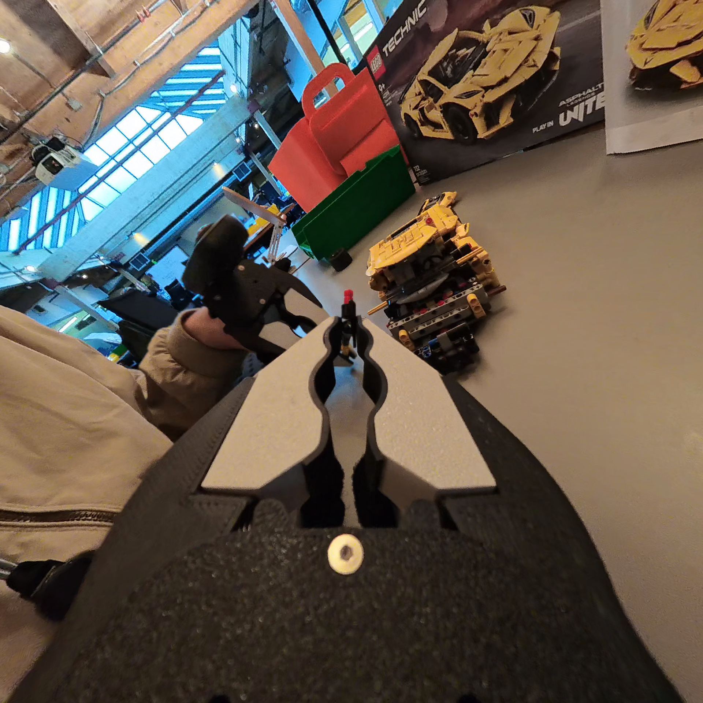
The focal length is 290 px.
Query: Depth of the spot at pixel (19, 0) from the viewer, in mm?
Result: 2668 mm
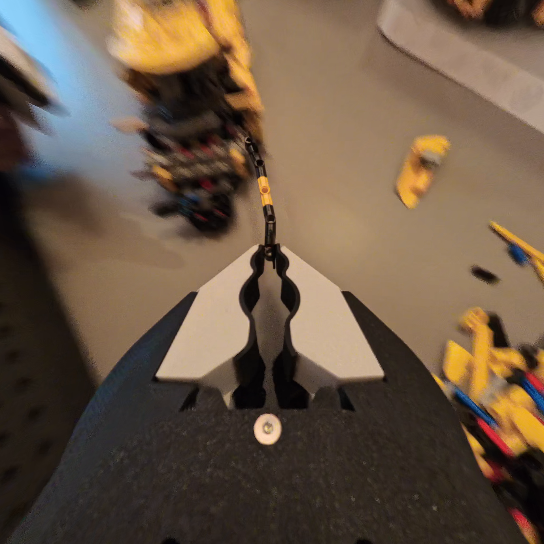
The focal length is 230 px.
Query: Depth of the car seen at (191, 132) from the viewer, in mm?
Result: 179 mm
